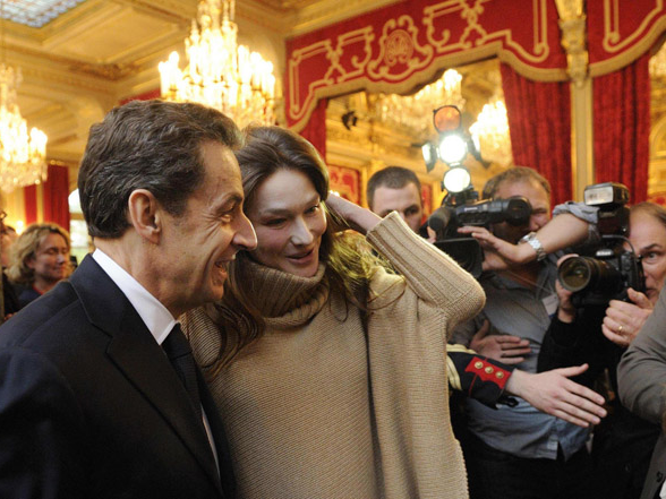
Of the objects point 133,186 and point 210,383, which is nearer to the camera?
point 133,186

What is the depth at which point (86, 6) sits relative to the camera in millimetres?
5896

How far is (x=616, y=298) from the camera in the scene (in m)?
1.54

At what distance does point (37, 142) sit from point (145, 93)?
4.41ft

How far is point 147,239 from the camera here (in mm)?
819

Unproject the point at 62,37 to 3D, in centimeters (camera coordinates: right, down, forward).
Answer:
(-294, -231, 642)

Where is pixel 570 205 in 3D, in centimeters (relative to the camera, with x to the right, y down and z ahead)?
(72, -13, 179)

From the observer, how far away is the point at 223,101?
4.32m

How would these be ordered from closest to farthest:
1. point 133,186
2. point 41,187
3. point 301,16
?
1. point 133,186
2. point 301,16
3. point 41,187

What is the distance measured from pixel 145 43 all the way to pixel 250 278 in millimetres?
6357

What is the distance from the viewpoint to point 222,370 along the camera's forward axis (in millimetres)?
1019

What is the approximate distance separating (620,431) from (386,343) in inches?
33.8

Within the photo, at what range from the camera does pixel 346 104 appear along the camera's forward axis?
27.9ft

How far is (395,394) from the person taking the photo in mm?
1142

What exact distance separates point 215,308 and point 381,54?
4391mm

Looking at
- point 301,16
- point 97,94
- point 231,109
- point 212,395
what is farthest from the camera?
point 97,94

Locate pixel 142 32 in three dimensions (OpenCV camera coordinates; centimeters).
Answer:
(-207, -235, 638)

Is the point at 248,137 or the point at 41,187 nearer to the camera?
the point at 248,137

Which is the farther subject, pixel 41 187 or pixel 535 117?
pixel 41 187

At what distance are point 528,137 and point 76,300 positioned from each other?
4.19 m

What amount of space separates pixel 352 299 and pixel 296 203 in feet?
0.74

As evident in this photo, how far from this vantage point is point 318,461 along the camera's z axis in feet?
3.35

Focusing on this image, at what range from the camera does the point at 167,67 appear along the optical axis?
14.6ft
